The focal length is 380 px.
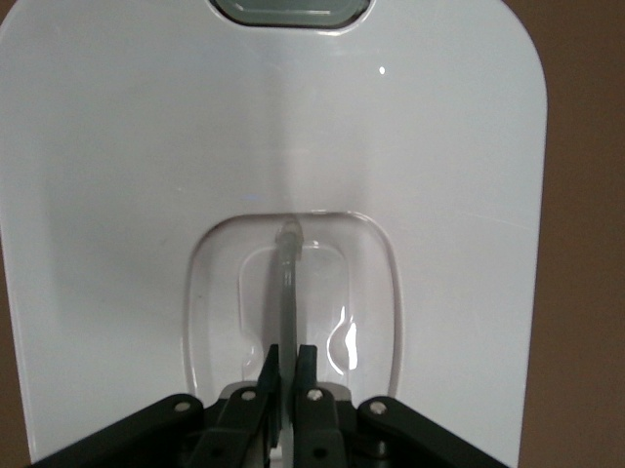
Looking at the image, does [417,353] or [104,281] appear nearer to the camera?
[104,281]

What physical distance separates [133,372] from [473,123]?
0.182 metres

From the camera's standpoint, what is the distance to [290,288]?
0.158 meters

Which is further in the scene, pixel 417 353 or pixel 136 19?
pixel 417 353

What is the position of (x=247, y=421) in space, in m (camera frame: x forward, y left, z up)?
(0.103, 0.019, -0.050)

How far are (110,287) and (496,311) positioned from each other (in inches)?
6.79

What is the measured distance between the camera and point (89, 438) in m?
0.097

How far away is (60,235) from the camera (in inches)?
5.88

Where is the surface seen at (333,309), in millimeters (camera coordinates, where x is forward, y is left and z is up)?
(169, -8, -32)

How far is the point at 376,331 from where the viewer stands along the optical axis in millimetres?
172

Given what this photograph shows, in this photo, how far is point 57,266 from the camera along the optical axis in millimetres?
152

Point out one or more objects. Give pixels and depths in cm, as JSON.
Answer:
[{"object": "thin translucent handle", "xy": [288, 278], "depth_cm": 15.8}]

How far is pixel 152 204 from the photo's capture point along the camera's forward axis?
0.498 feet

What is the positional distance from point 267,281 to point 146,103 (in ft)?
0.280

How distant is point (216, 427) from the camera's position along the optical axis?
9.7 centimetres

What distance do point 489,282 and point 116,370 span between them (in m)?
0.171

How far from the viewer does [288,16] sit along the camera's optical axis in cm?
14.3
